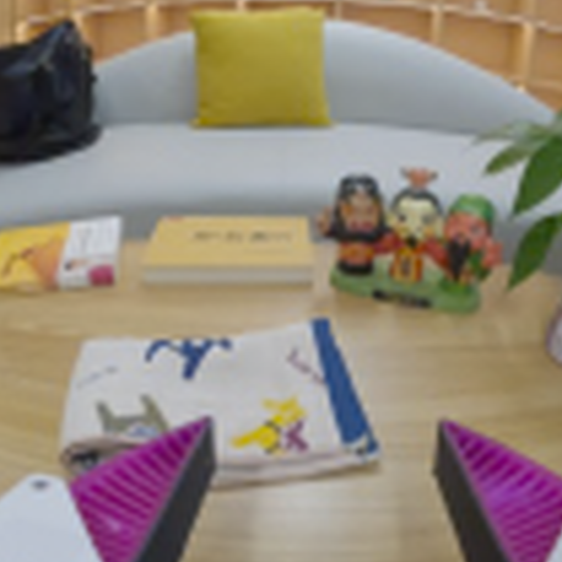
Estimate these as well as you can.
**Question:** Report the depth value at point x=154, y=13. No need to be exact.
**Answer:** 2.43 m.

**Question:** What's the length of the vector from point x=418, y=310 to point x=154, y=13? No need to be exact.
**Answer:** 2.68 m.

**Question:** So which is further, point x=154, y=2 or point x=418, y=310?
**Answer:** Point x=154, y=2.

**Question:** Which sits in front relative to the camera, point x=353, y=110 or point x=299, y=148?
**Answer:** Point x=299, y=148.

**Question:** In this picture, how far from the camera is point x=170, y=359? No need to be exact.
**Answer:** 0.40 m.

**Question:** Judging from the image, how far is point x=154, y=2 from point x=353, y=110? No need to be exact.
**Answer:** 1.80 m.

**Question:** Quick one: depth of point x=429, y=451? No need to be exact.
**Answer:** 0.35 m.

